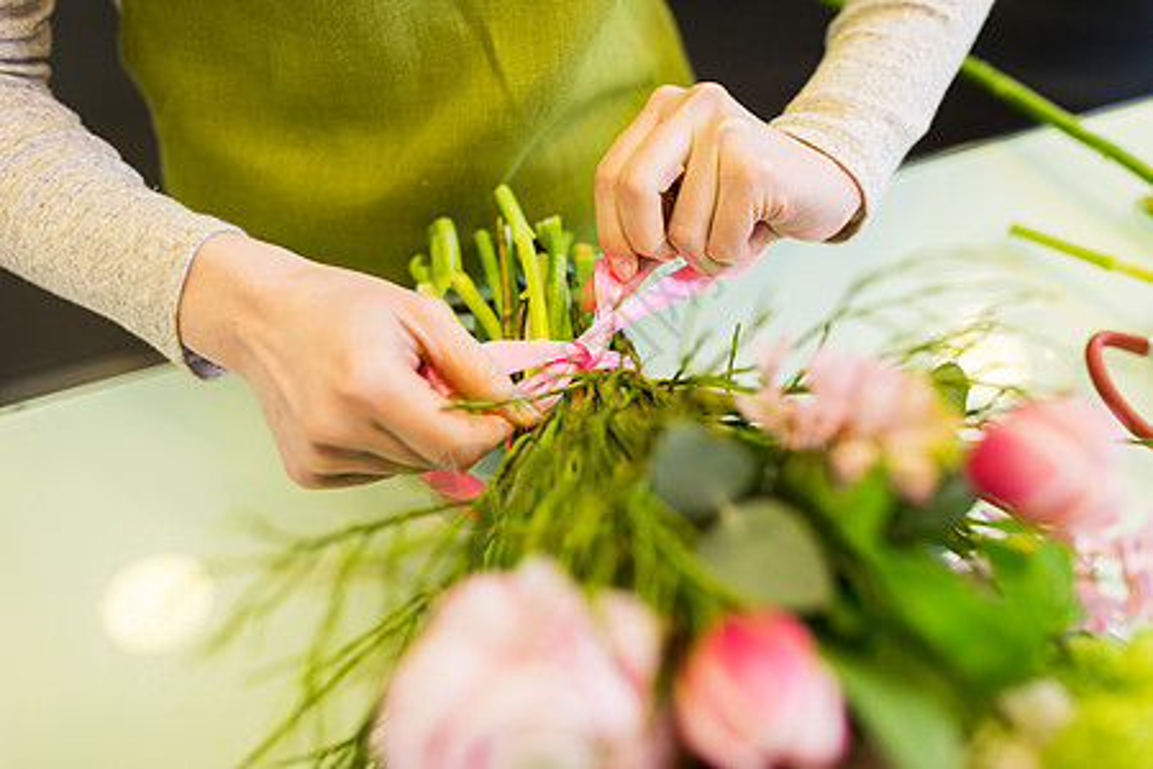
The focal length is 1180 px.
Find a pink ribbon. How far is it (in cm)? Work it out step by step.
Position in the image: (577, 349)
Opposite edges: (421, 478), (752, 262)
Apparent size = sqrt((752 - 421)^2 + (478 - 262)^2) = 395 px
Physical size: about 14.0 cm
Depth = focal length * physical size / apparent size = 1180 * 14.0 / 395 = 41.8 cm
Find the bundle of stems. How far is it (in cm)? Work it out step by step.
Position in the image: (511, 272)
Opposite edges: (413, 257), (577, 288)
Apparent size = sqrt((577 - 413)^2 + (288 - 257)^2) = 167 px
Physical size: about 6.7 cm
Depth = focal length * physical size / apparent size = 1180 * 6.7 / 167 = 47.3 cm
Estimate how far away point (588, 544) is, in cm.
28.9
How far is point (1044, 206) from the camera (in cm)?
59.2
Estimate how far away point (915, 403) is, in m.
0.268
